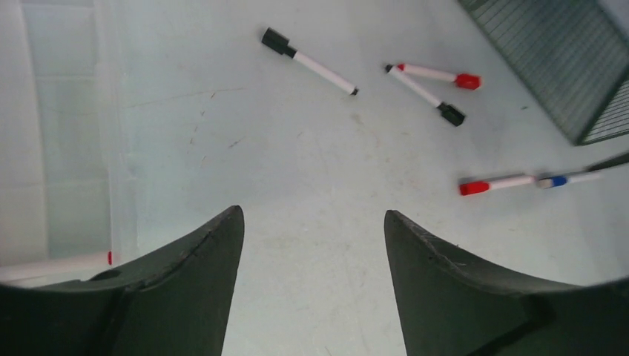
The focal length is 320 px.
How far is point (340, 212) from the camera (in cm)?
29.6
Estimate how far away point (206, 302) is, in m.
0.10
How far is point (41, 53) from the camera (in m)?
0.24
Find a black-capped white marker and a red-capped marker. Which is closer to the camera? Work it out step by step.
Black-capped white marker: at (274, 40), depth ≈ 29.7 cm
Red-capped marker: at (466, 81), depth ≈ 36.0 cm
Depths: 29.7 < 36.0
Answer: black-capped white marker
